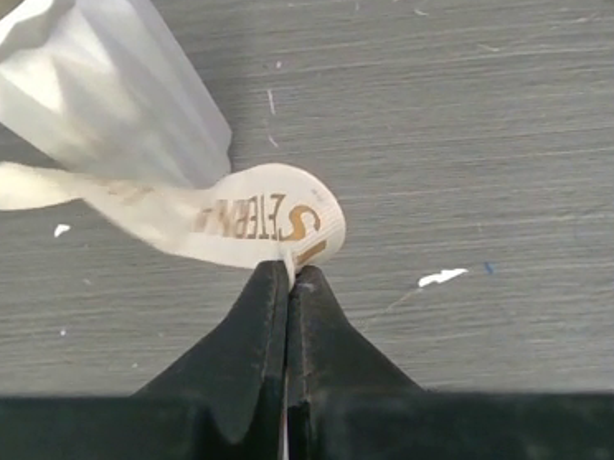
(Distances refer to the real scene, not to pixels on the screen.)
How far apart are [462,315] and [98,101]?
9.74 inches

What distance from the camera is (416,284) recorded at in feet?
1.379

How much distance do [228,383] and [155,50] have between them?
21.7cm

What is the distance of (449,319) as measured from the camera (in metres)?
0.415

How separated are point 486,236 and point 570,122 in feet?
0.285

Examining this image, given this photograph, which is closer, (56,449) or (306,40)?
(56,449)

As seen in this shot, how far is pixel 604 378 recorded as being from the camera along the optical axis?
40.4cm

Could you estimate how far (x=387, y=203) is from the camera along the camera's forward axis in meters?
0.429

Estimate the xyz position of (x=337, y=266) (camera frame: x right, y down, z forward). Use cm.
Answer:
(1.8, 2.1, 42.5)

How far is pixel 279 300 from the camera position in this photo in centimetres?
12.0

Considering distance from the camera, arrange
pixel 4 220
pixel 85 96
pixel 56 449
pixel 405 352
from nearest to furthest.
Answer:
1. pixel 56 449
2. pixel 85 96
3. pixel 405 352
4. pixel 4 220

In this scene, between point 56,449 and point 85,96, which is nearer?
point 56,449

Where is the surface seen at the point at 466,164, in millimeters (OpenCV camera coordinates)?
(96, -40, 429)

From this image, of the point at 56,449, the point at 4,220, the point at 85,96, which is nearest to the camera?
the point at 56,449

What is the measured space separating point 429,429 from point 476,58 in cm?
43.2

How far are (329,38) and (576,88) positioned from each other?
15.5cm

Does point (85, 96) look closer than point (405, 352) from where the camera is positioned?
Yes

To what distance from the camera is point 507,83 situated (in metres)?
0.434

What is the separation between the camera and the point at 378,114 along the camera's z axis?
0.438 m

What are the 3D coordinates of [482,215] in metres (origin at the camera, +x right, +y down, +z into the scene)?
(0.104, -0.009, 0.423)

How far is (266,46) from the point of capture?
450mm

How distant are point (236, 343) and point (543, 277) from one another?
1.142 feet

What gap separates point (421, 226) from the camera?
425 millimetres
